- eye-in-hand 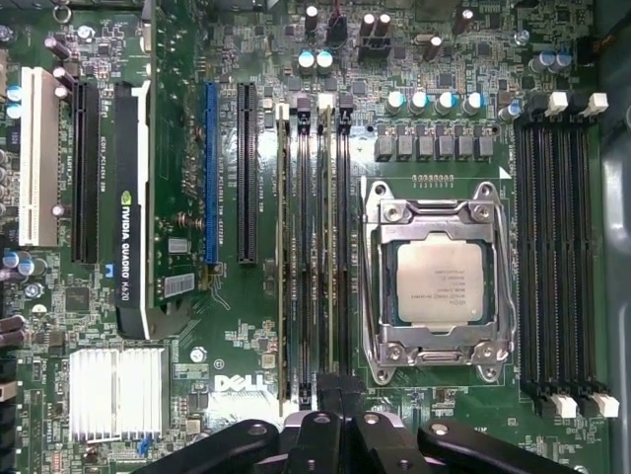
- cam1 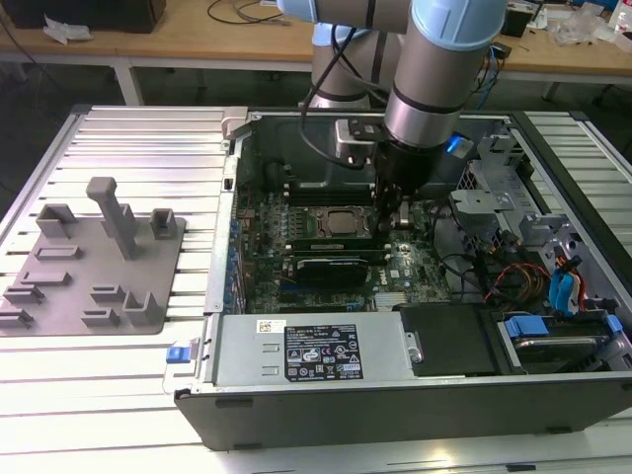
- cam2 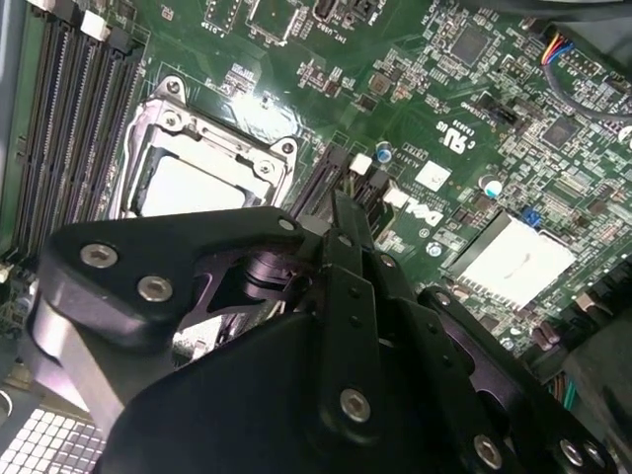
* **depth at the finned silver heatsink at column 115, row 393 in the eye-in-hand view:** 18 cm
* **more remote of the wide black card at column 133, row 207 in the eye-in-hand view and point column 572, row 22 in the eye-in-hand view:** Point column 572, row 22 in the eye-in-hand view
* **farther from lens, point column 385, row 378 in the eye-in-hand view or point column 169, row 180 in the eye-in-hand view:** Point column 385, row 378 in the eye-in-hand view
